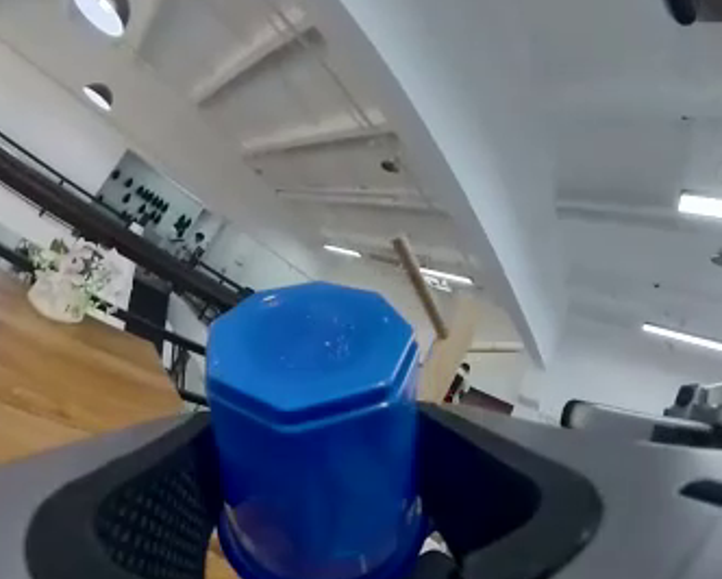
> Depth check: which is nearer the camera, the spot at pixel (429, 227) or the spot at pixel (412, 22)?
The spot at pixel (412, 22)
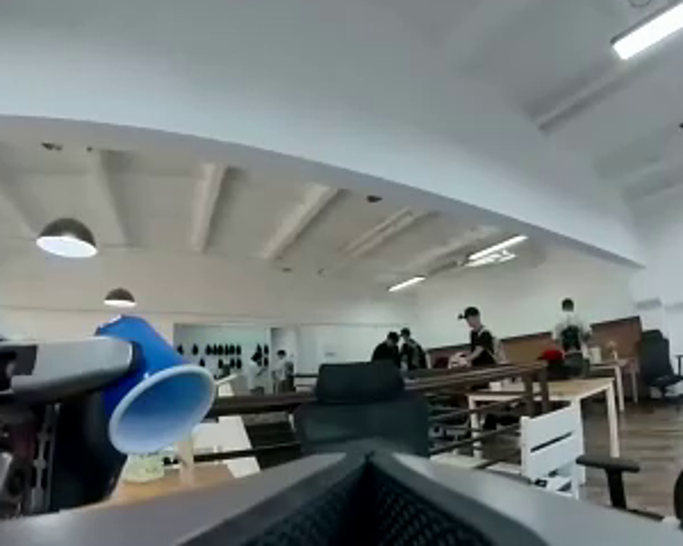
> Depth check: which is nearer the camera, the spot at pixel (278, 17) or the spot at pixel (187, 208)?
The spot at pixel (278, 17)
